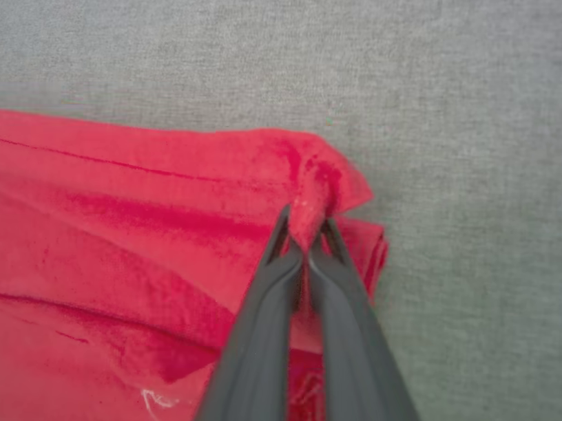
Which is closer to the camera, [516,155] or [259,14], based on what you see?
[516,155]

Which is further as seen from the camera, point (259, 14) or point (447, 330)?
point (259, 14)

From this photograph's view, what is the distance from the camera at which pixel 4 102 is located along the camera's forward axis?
0.710 ft

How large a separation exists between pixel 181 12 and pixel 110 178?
0.316 ft

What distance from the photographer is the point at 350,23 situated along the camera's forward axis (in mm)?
144

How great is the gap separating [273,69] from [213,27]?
4.5 cm

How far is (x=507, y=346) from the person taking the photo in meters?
0.113

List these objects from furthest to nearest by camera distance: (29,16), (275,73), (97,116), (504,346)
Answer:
(29,16), (97,116), (275,73), (504,346)

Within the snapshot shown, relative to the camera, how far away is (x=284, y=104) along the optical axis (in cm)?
14.8

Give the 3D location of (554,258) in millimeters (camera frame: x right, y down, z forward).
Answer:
(95, 17, 110)

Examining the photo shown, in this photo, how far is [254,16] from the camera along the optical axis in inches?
6.37

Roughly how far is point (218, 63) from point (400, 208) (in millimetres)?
111

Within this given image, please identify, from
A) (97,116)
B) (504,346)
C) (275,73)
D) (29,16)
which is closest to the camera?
(504,346)

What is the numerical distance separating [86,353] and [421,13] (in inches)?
8.76

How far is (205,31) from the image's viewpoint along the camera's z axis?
0.170m

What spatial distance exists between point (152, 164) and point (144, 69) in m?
0.056

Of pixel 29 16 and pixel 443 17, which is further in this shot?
pixel 29 16

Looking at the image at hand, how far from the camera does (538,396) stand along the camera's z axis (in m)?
0.109

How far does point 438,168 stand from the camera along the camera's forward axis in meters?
0.125

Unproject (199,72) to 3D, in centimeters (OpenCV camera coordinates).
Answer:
(-4.1, -6.9, 16.6)

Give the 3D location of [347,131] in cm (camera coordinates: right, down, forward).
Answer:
(2.8, -3.3, 13.7)

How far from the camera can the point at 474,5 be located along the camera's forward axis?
0.128m

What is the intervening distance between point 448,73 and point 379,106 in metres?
0.030
